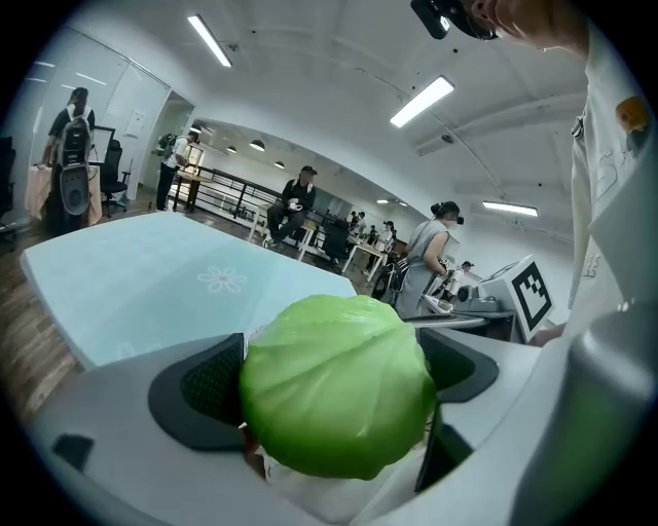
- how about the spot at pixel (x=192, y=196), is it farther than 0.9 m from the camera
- Yep
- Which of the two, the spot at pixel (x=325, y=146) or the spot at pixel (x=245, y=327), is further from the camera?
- The spot at pixel (x=325, y=146)
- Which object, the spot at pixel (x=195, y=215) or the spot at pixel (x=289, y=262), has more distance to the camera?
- The spot at pixel (x=195, y=215)
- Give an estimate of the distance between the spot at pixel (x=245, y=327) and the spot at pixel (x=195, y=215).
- 3.34 m
